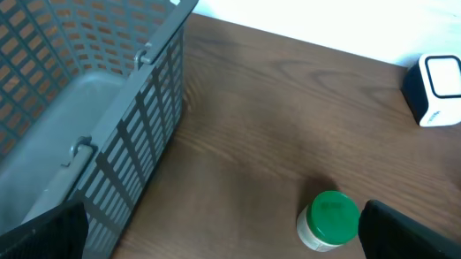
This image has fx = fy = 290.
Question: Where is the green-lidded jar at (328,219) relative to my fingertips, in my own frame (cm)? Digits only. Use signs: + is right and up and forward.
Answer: (14.0, -21.6, 20.4)

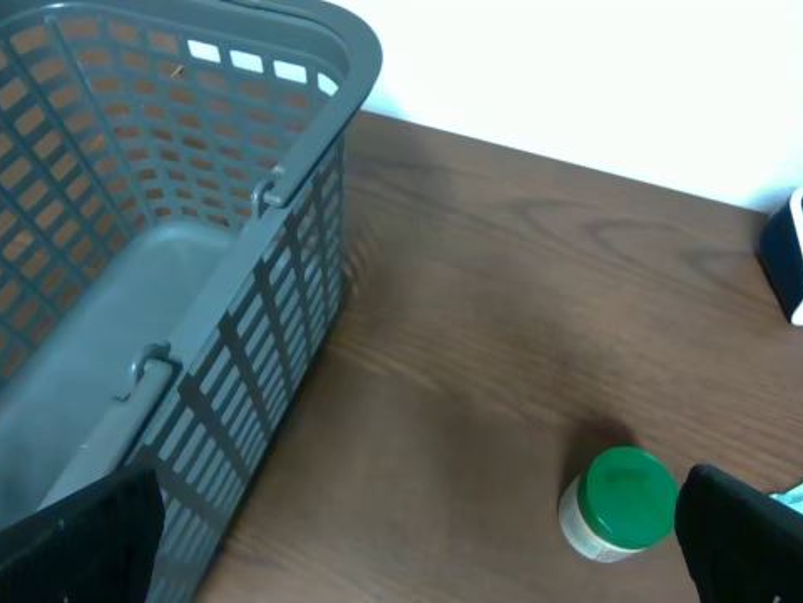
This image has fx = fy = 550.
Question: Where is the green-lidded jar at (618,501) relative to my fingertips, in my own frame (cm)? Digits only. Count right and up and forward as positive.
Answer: (13.9, -21.5, 20.4)

